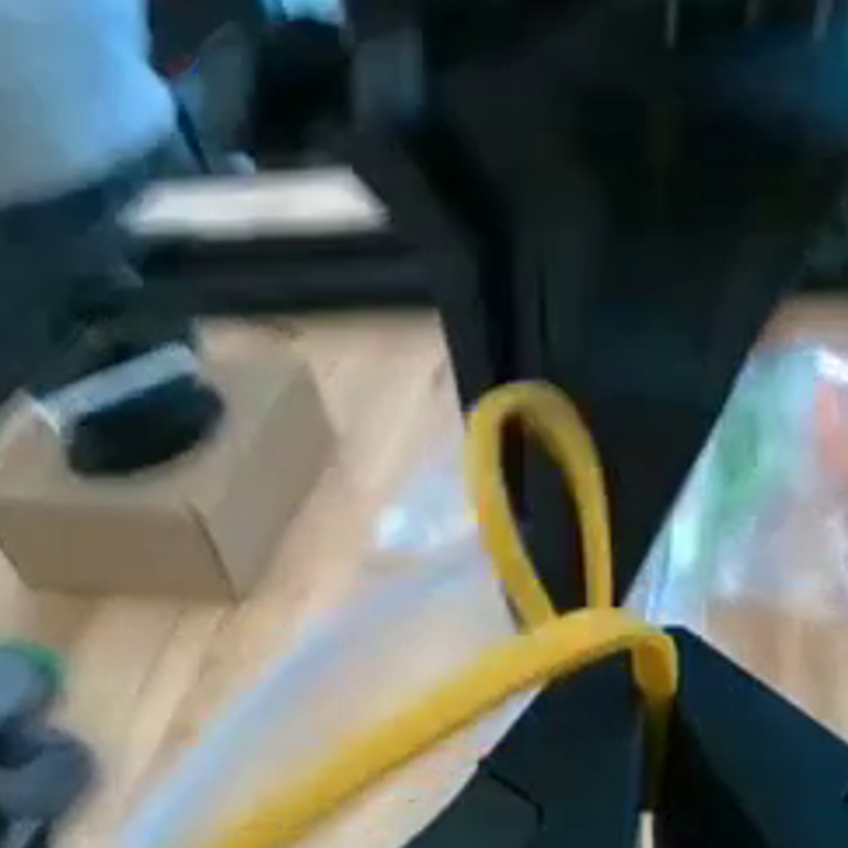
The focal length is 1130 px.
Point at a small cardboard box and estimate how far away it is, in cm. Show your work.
Pixel: (165, 532)
Endpoints: (0, 550), (333, 445)
Size in pixels = √((333 − 0)² + (550 − 445)²) = 349 px
Real size ≈ 14.3 cm
Distance = focal length × real size / size in pixels = 1130 × 14.3 / 349 = 46.3 cm
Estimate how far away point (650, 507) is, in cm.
15.5
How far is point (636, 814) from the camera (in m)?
0.07
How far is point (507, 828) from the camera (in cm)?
6.6
